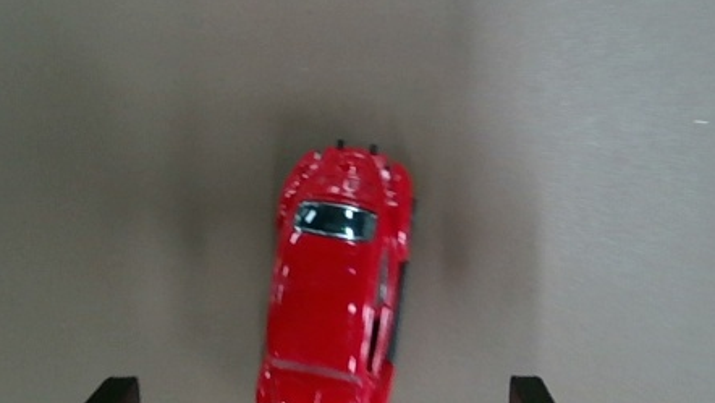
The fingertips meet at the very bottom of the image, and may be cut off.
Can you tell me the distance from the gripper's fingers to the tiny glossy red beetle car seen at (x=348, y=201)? 5.1 cm.
